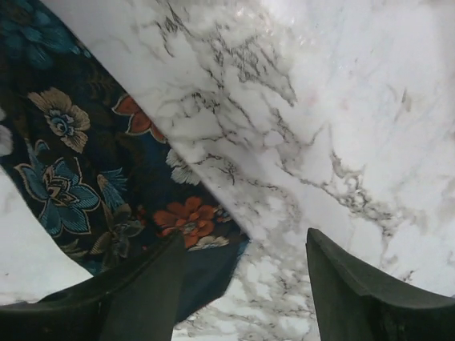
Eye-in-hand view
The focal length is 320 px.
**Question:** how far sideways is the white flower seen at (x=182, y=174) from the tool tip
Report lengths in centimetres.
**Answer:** For the white flower seen at (x=182, y=174): 3.4 cm left.

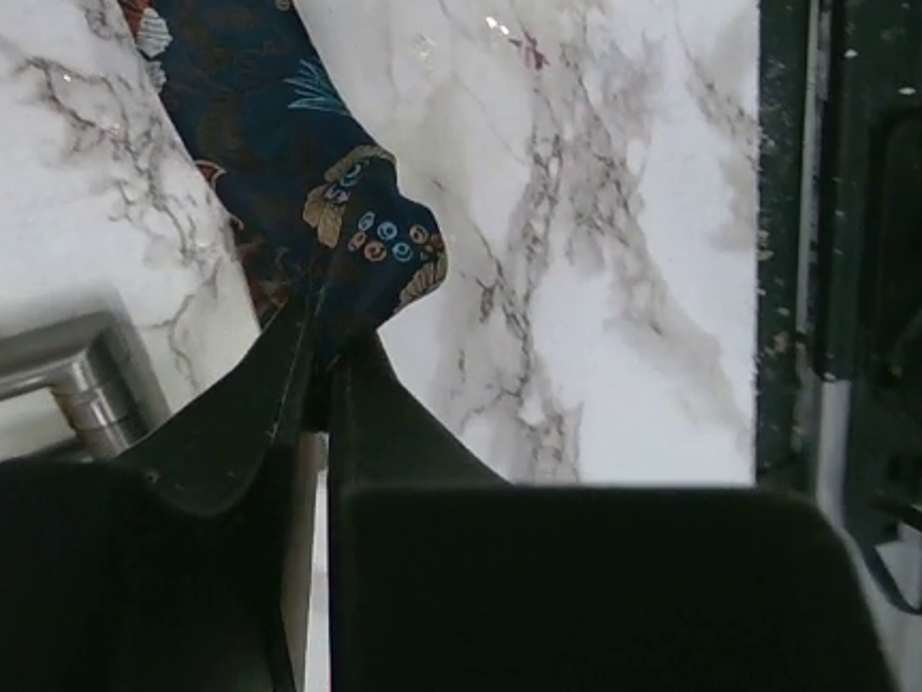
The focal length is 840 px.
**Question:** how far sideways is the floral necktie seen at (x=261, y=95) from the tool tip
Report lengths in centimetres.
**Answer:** For the floral necktie seen at (x=261, y=95): 1.6 cm left.

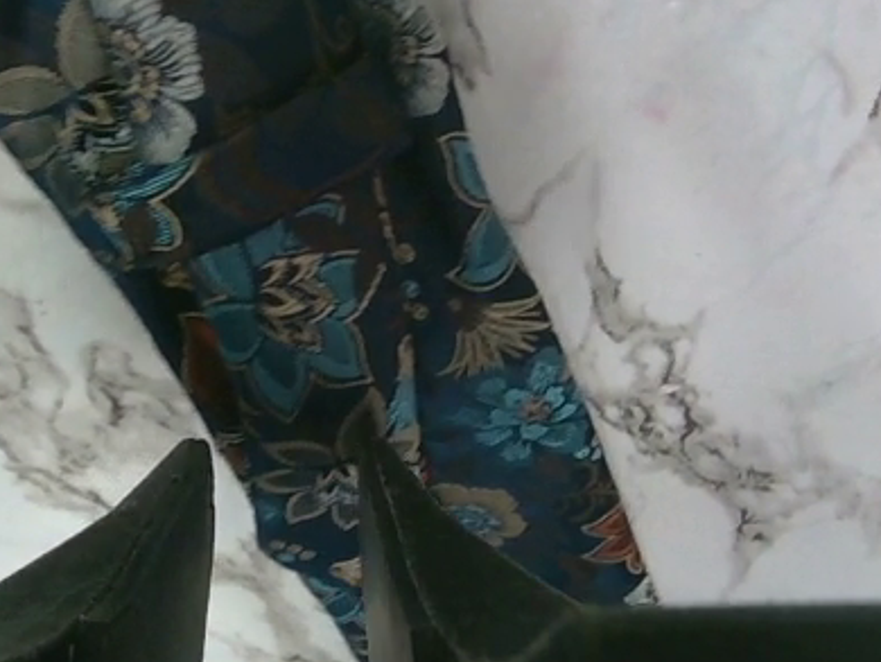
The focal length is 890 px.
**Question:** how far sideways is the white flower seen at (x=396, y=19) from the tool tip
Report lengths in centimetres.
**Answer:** For the white flower seen at (x=396, y=19): 1.7 cm right.

